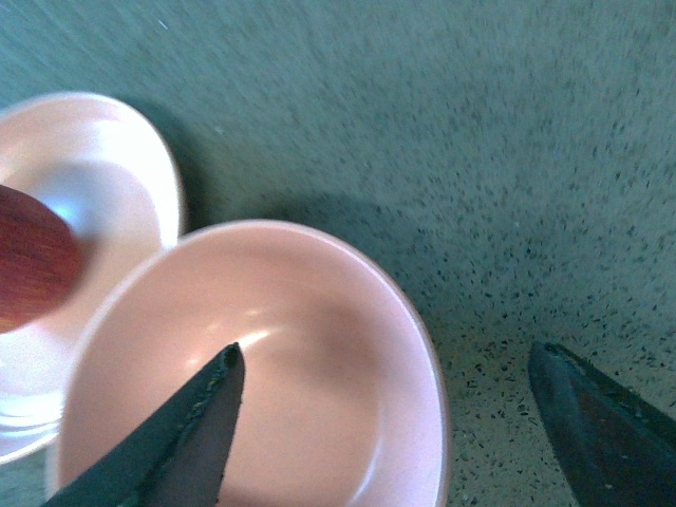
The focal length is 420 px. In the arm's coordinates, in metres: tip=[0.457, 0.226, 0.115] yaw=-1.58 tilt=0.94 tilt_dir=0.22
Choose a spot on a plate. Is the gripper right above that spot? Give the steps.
Plate: pixel (94, 169)
Spot straight below the gripper: (415, 384)
Gap right in the image ≈ -0.186 m
Gap up in the image ≈ 0.127 m
Image right, in the arm's axes = (cos(yaw), sin(yaw)) = (cos(-1.58), sin(-1.58)) = (-0.009, -1.000)
Image up, in the arm's axes = (-sin(yaw), cos(yaw)) = (1.000, -0.009)
Move = gap right × image right + gap up × image up = -0.186 × (-0.009, -1.000) + 0.127 × (1.000, -0.009) = (0.129, 0.185) m
New position = tip + move = (0.457, 0.226) + (0.129, 0.185) = (0.586, 0.411) m
Length of the move = √(0.129² + 0.185²) = 0.226 m
Lined up (within 0.02 m)? 0.226 ≥ 0.02, so no
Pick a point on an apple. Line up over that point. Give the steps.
Apple: pixel (33, 269)
Spot straight below the gripper: (415, 384)
Gap right in the image ≈ -0.177 m
Gap up in the image ≈ 0.051 m
Image right, in the arm's axes = (cos(yaw), sin(yaw)) = (cos(-1.58), sin(-1.58)) = (-0.009, -1.000)
Image up, in the arm's axes = (-sin(yaw), cos(yaw)) = (1.000, -0.009)
Move = gap right × image right + gap up × image up = -0.177 × (-0.009, -1.000) + 0.051 × (1.000, -0.009) = (0.053, 0.177) m
New position = tip + move = (0.457, 0.226) + (0.053, 0.177) = (0.510, 0.403) m
Length of the move = √(0.053² + 0.177²) = 0.185 m
Lined up before the move (within 0.02 m)? 0.185 ≥ 0.02, so no
